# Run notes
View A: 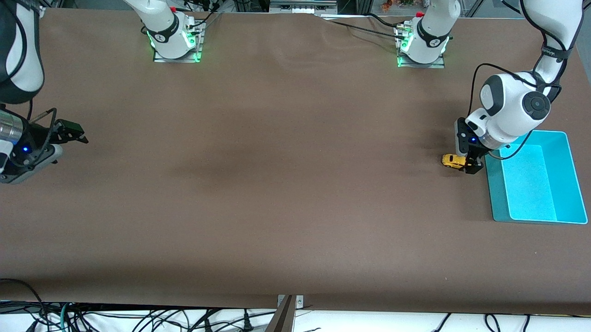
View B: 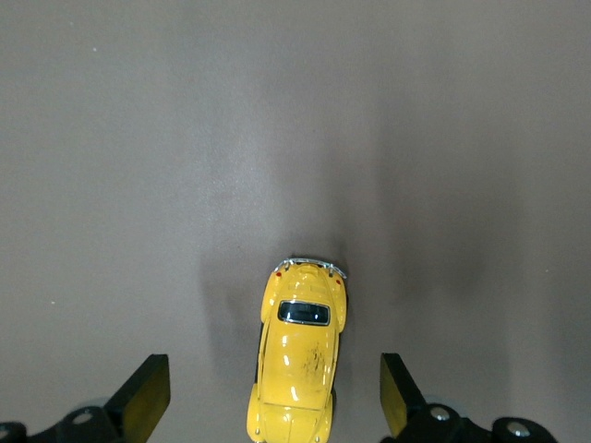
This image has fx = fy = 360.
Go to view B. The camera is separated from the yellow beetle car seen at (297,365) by 169 mm.
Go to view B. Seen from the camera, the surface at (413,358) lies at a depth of 207 mm.
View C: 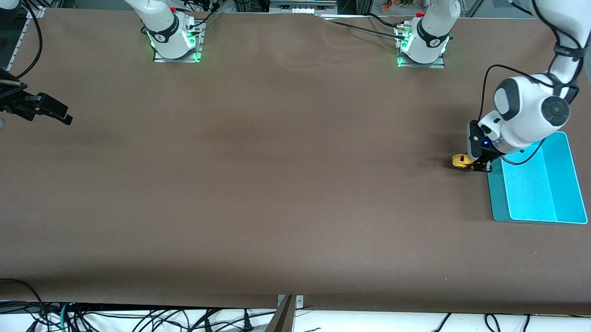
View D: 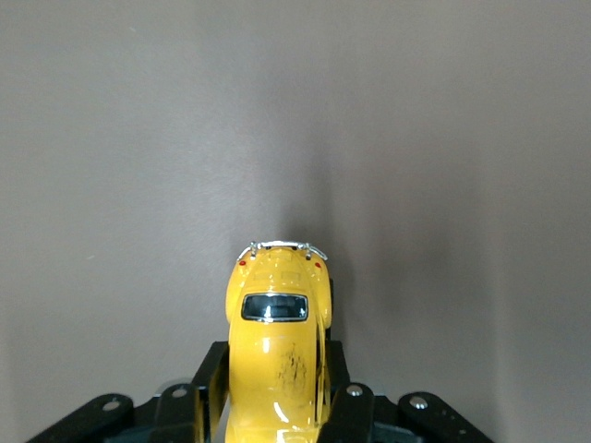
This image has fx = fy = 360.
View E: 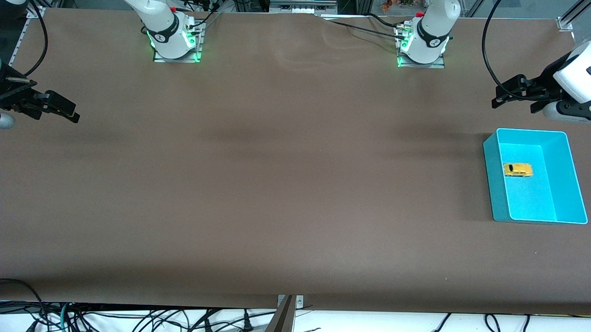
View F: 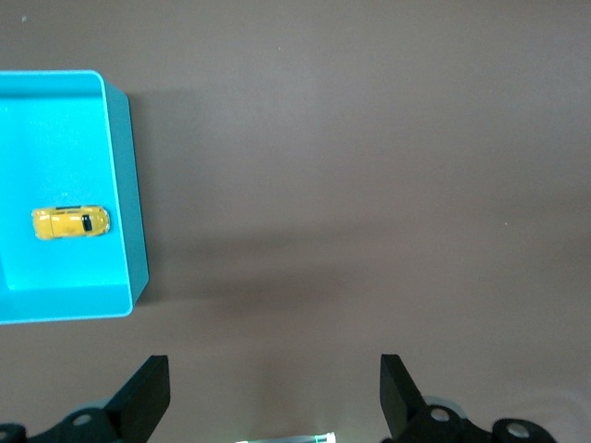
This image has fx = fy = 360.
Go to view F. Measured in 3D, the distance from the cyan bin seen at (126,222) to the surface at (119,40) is 269 mm.
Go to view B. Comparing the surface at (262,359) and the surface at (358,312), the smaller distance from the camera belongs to the surface at (262,359).
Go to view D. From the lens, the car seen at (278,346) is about 133 mm away.
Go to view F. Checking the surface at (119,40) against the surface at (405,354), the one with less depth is the surface at (119,40).
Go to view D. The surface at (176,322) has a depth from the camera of 237 mm.
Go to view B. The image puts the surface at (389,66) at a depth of 195 mm.
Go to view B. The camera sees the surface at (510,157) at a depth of 196 mm.
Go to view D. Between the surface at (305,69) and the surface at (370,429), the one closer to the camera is the surface at (370,429).
